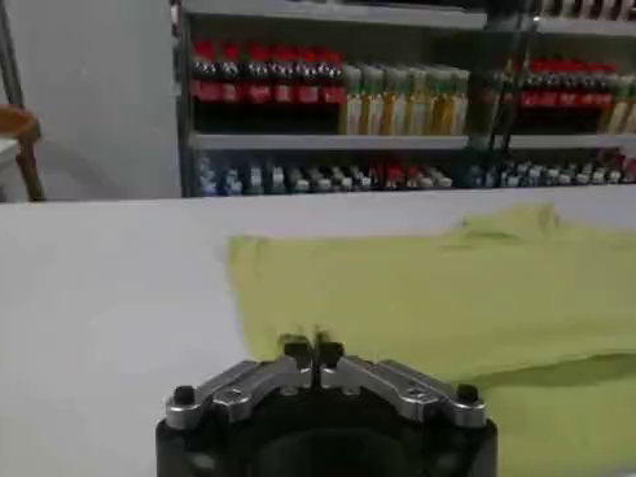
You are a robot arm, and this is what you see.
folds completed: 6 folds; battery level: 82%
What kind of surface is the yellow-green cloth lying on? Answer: The cloth is lying on a flat white tabletop.
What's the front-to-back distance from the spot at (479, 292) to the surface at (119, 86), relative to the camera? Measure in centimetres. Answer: Around 121.1 cm, I think.
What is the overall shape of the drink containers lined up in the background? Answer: Tall and roughly cylindrical
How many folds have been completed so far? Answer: So far, 6 folds have been completed.
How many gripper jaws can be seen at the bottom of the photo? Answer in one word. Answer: Two
